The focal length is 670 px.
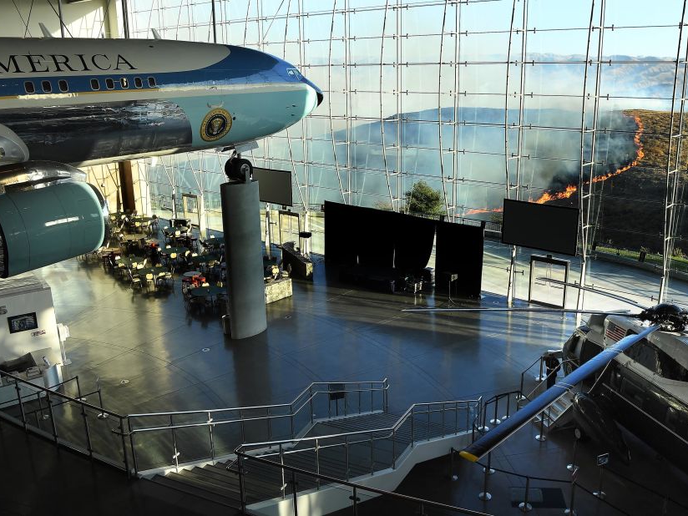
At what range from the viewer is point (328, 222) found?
23.7 meters

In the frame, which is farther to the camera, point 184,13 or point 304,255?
point 184,13

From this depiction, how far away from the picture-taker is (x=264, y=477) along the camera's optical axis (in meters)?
10.6

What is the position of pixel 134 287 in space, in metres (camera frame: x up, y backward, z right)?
(-0.94, -21.46, -6.64)

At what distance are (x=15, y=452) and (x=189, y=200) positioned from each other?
23497 millimetres

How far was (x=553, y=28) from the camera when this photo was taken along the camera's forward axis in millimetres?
17504

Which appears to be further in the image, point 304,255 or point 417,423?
point 304,255

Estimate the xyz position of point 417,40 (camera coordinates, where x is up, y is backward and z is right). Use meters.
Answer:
(6.71, -20.45, 2.28)

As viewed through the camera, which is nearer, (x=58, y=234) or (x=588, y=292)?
(x=58, y=234)

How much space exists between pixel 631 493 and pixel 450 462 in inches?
120

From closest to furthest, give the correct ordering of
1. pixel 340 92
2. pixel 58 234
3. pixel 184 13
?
pixel 58 234 < pixel 340 92 < pixel 184 13

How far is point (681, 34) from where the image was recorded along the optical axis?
50.2ft

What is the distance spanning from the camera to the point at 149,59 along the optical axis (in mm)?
11995

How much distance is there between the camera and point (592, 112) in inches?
692

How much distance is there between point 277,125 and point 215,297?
6.95 meters

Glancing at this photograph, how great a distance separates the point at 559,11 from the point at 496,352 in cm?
923

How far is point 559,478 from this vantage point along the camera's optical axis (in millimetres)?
11365

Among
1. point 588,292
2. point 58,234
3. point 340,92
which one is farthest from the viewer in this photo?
point 340,92

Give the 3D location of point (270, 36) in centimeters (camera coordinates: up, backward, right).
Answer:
(832, -2512, -273)

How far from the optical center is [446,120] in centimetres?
2033

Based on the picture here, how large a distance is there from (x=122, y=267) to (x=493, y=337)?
12924 mm

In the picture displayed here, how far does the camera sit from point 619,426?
12.7 m

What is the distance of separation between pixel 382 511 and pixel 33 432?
5074mm
